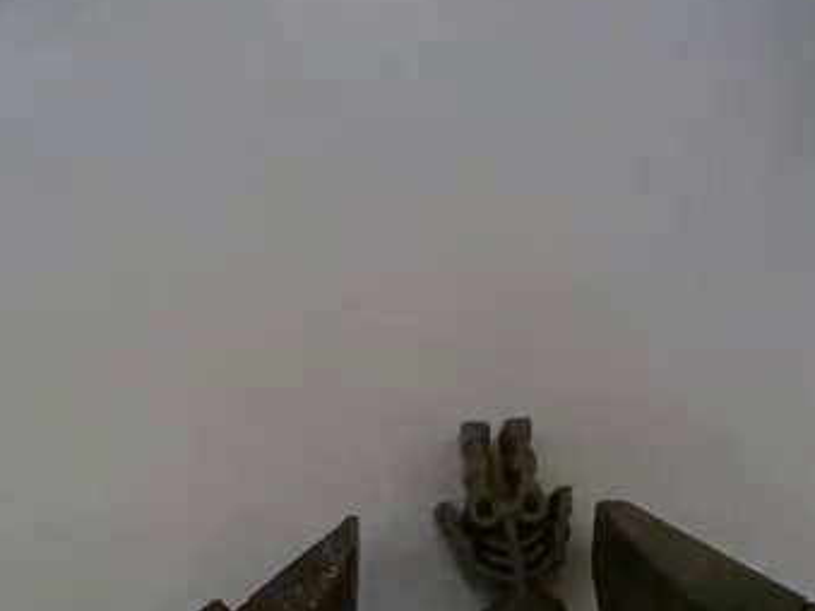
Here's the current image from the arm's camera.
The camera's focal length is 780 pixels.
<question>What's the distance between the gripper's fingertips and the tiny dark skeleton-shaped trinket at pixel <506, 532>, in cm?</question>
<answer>That's about 0.7cm.</answer>
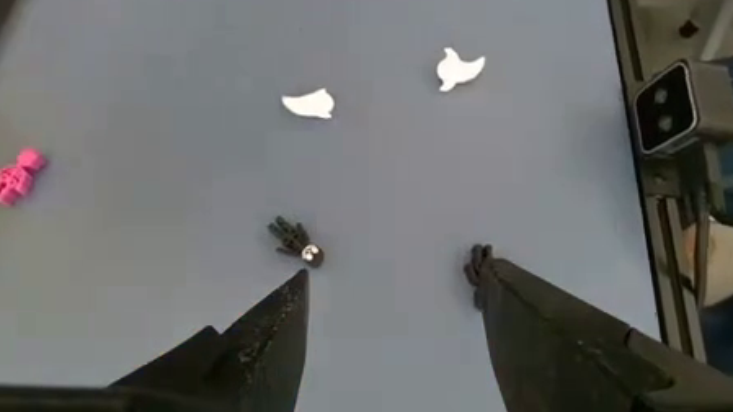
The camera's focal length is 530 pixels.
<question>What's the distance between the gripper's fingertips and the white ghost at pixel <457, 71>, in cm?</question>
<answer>That's about 25.1cm.</answer>
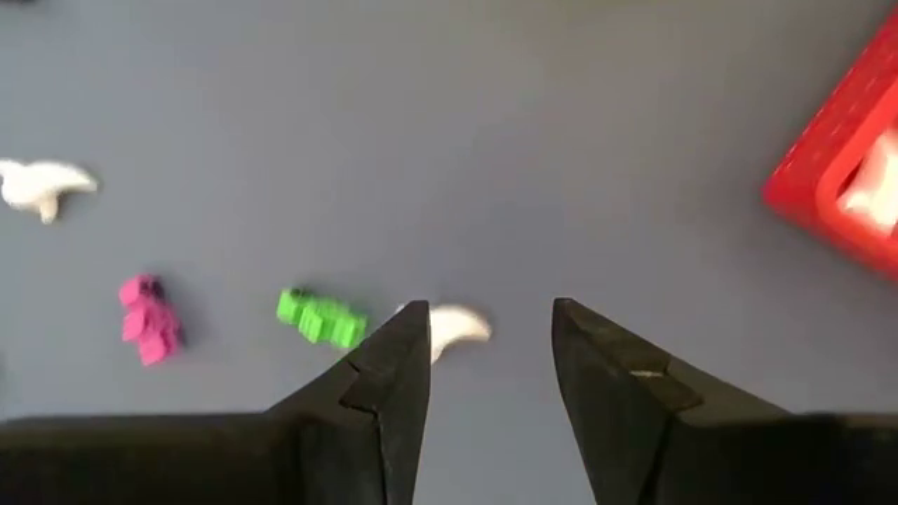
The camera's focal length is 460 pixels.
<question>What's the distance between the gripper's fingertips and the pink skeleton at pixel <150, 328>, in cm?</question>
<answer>That's about 14.2cm.</answer>
